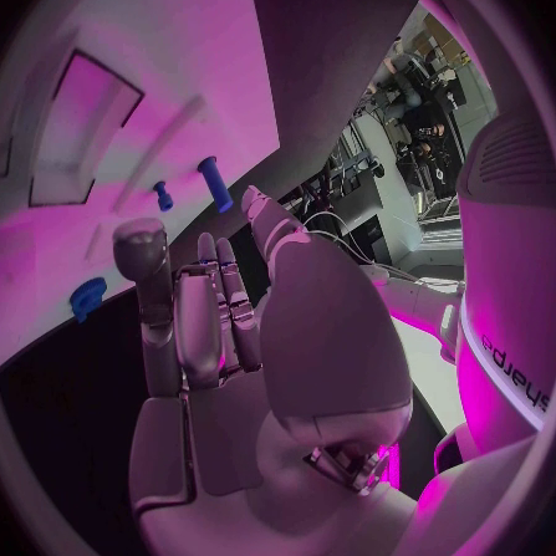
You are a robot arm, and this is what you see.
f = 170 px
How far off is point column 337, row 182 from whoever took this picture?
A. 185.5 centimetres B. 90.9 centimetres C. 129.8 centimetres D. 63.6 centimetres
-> C. 129.8 centimetres
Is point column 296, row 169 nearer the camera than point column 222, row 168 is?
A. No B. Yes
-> A. No
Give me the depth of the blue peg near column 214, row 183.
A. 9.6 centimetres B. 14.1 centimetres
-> B. 14.1 centimetres
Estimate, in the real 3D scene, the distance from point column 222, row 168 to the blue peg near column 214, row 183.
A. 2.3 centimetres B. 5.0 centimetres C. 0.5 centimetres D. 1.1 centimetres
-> B. 5.0 centimetres
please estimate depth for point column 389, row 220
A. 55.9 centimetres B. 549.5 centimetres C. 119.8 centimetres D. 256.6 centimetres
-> D. 256.6 centimetres
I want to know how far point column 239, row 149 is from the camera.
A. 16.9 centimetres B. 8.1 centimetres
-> A. 16.9 centimetres
